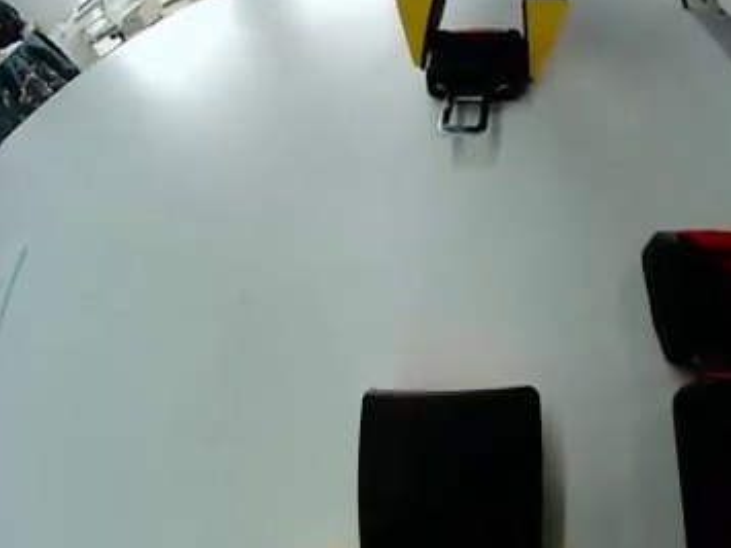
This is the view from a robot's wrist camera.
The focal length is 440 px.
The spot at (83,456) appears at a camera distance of 180 millimeters.
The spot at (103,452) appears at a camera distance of 177 millimeters.
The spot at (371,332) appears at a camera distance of 165 millimeters.
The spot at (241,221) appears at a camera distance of 216 millimeters.
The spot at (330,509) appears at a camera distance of 136 millimeters.
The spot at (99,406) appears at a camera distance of 191 millimeters.
